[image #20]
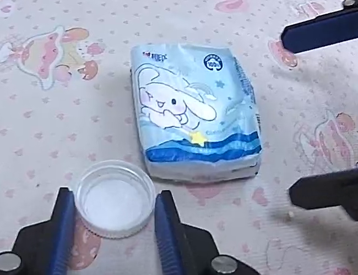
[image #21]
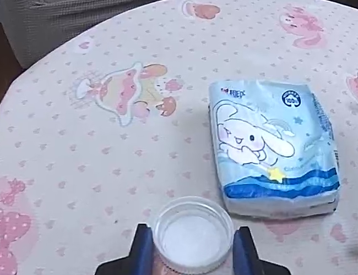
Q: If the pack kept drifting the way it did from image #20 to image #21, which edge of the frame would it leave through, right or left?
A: right
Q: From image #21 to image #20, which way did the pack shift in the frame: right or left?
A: left
